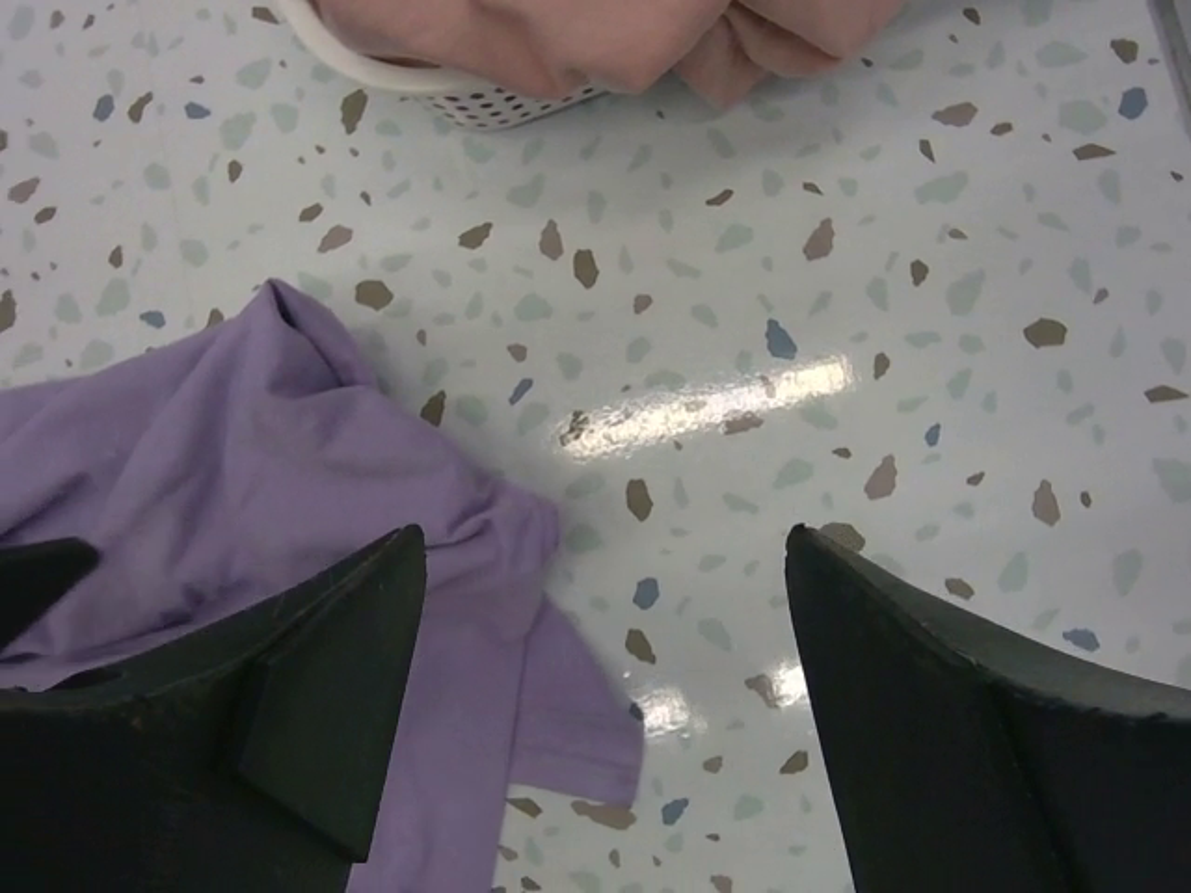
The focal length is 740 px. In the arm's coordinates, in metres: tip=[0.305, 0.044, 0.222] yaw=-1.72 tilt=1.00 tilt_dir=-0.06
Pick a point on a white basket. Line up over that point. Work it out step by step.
White basket: pixel (503, 110)
Spot straight below the gripper: (665, 546)
Offset right in the image ≈ -0.073 m
Offset up in the image ≈ 0.204 m
Image right, in the arm's axes = (cos(yaw), sin(yaw)) = (cos(-1.72), sin(-1.72)) = (-0.149, -0.989)
Image up, in the arm's axes = (-sin(yaw), cos(yaw)) = (0.989, -0.149)
Move = offset right × image right + offset up × image up = -0.073 × (-0.149, -0.989) + 0.204 × (0.989, -0.149) = (0.213, 0.042) m
Goal = tip + move = (0.305, 0.044) + (0.213, 0.042) = (0.518, 0.086) m
Distance to move = √(0.213² + 0.042²) = 0.217 m
Lined up before moving (within 0.02 m)? 0.217 ≥ 0.02, so no
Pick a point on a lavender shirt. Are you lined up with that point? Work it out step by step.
Lavender shirt: pixel (237, 456)
Spot straight below the gripper: (665, 546)
Offset right in the image ≈ -0.198 m
Offset up in the image ≈ 0.041 m
Image right, in the arm's axes = (cos(yaw), sin(yaw)) = (cos(-1.72), sin(-1.72)) = (-0.149, -0.989)
Image up, in the arm's axes = (-sin(yaw), cos(yaw)) = (0.989, -0.149)
Move = offset right × image right + offset up × image up = -0.198 × (-0.149, -0.989) + 0.041 × (0.989, -0.149) = (0.070, 0.190) m
Goal = tip + move = (0.305, 0.044) + (0.070, 0.190) = (0.375, 0.234) m
Distance to move = √(0.070² + 0.190²) = 0.202 m
Lined up (within 0.02 m)? 0.202 ≥ 0.02, so no
